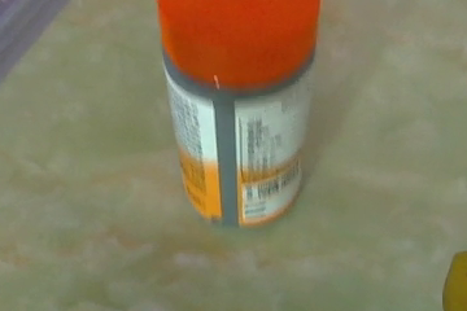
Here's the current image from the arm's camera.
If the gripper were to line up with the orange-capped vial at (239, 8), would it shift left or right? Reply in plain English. right
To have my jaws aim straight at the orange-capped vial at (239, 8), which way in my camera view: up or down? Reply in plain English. Up, toward the orange-capped vial at (239, 8).
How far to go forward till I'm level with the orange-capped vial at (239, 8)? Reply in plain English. 7.5 centimetres forward.
